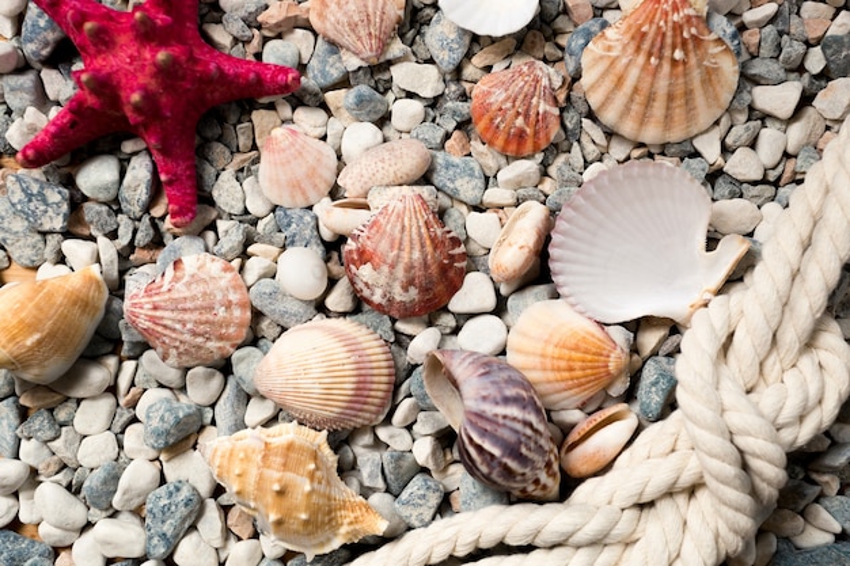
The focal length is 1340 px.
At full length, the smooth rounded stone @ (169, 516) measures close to 2.2 cm.
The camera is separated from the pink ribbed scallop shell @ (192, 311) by 36.1 cm.
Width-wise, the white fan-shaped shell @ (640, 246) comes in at 5.3 cm.
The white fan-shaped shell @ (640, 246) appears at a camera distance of 36.2 cm.
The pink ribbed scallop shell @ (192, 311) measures 3.2 cm across.
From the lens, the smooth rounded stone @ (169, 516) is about 35.9 cm away.
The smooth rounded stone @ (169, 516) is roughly 1.3 cm across.
